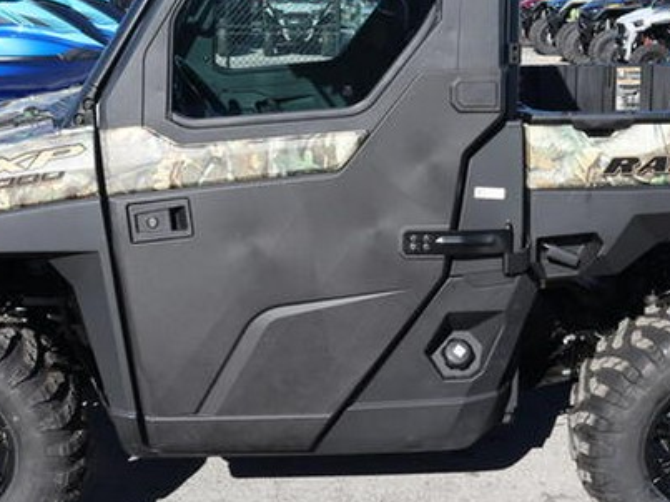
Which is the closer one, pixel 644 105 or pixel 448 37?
pixel 448 37

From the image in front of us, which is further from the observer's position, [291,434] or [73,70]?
[73,70]

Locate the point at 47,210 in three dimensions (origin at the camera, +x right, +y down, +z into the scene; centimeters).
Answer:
(-82, -12, 330)

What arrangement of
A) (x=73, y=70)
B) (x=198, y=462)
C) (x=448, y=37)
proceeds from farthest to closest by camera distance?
(x=73, y=70) → (x=198, y=462) → (x=448, y=37)

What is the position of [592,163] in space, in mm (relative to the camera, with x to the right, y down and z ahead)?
(774, -262, 3425)

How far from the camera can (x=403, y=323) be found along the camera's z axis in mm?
3356

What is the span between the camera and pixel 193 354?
3374 mm

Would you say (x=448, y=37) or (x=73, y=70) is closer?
(x=448, y=37)

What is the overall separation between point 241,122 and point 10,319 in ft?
3.24

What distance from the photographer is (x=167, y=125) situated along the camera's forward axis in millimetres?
3240

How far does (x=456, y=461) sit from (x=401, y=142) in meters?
1.69

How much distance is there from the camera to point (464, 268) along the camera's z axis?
337cm

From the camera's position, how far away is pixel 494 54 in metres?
3.20

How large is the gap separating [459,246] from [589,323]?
103 centimetres

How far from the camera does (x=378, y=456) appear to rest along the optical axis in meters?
4.54

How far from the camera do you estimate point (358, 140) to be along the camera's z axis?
10.6 ft

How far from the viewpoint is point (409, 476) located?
4.35 meters

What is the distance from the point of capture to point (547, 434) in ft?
15.5

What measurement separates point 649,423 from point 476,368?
593 mm

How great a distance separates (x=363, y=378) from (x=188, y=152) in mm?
836

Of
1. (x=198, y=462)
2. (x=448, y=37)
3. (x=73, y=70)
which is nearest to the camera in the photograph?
(x=448, y=37)

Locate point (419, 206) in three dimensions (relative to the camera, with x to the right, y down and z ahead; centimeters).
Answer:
(24, -13, 328)

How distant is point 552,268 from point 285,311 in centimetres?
84
